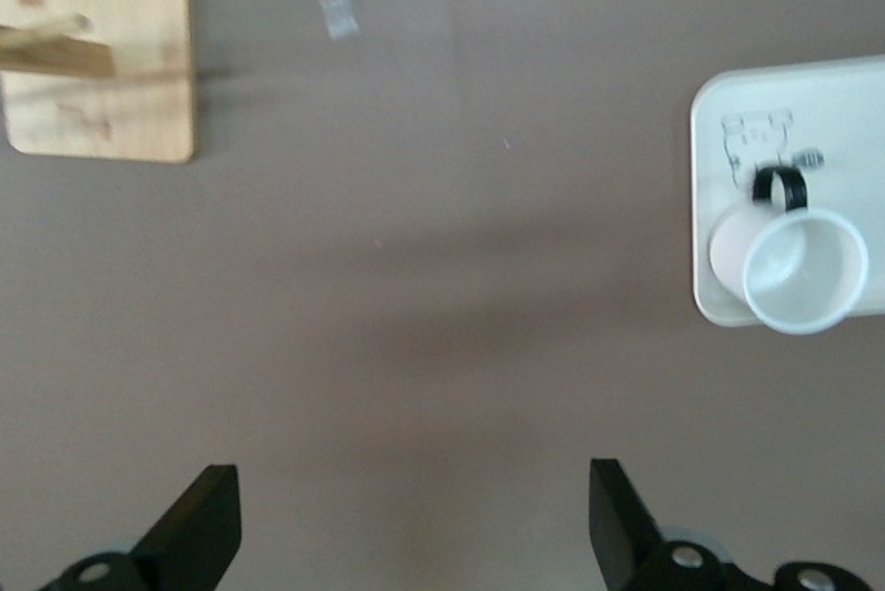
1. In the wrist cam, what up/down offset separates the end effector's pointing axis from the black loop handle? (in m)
0.088 meters up in the tool frame.
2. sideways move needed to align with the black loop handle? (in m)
0.264 meters right or so.
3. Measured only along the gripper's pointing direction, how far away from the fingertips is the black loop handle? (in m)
It's 0.288 meters.
